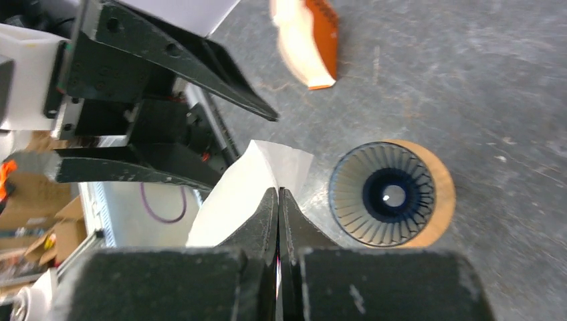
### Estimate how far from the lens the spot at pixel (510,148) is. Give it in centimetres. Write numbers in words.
thirty-seven centimetres

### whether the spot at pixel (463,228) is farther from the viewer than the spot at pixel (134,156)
yes

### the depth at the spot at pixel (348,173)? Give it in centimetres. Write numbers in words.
thirty-three centimetres

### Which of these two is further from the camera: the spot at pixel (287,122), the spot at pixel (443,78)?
the spot at pixel (287,122)

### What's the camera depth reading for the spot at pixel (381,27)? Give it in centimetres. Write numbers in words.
forty-nine centimetres

